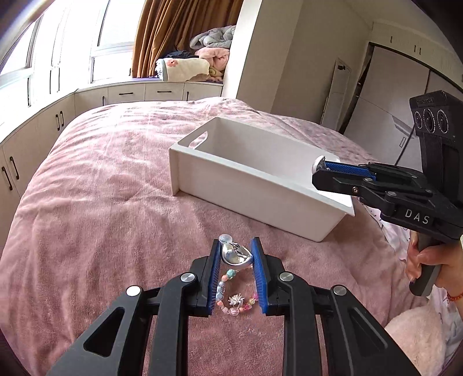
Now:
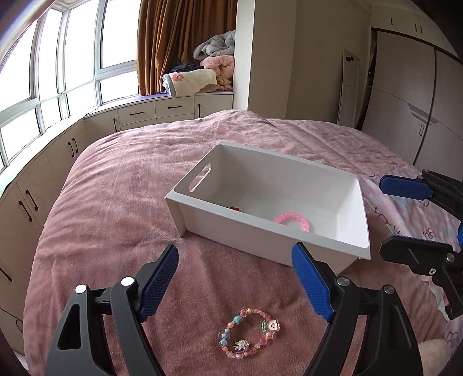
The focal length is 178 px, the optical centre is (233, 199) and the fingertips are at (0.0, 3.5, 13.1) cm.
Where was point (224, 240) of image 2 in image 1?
[217, 199]
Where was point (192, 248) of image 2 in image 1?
[185, 205]
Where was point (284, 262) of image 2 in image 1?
[273, 223]
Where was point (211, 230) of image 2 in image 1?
[207, 186]
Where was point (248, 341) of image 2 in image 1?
[243, 296]
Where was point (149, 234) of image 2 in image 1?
[142, 190]
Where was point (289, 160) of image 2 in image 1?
[280, 136]
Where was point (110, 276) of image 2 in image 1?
[98, 228]
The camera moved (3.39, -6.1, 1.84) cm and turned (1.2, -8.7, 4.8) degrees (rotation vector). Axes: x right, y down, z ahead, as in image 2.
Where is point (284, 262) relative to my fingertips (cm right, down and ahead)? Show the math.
Same point in image 1: (273, 223)
Lens distortion: too large to triangulate
Estimated depth ≈ 26.1 cm
Right of the camera ≈ 8.2 cm
Down from the camera ≈ 9.9 cm
From the fingertips = (right, down, depth) - fingertips = (8.2, 9.9, 26.1) - (0.0, 3.5, 13.1) = (8.2, 6.4, 13.0) cm
Would closing now pinch that exact spot? no
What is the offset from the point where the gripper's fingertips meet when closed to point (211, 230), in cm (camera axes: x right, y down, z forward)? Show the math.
Same point in image 1: (207, 186)
Lens distortion: small
Without the rotation = (207, 186) rotated by (-1.2, 8.7, -4.8) degrees = (233, 191)
Disparity in y = 191 - 230 = -39 px
Pixels from centre = 191 - 199 = -8 px
Depth = (focal length · move down - pixels from centre · move ahead) / disparity = (178 · (-6.1) - (-8) · 1.84) / (-39) = (-1085.8 - (-14.72)) / (-39) = -1071.08 / (-39) = 27.5 cm
Right of the camera = (x - centre x) · depth / focal length = (211 - 233) · 27.5 / 178 = -3.4 cm
Down from the camera = (y - centre y) · depth / focal length = (230 - 199) · 27.5 / 178 = 4.8 cm
From the fingertips = (right, down, depth) - fingertips = (-3.4, 4.8, 27.5) - (0.0, 3.5, 13.1) = (-3.4, 1.3, 14.4) cm
Would closing now pinch that exact spot? no
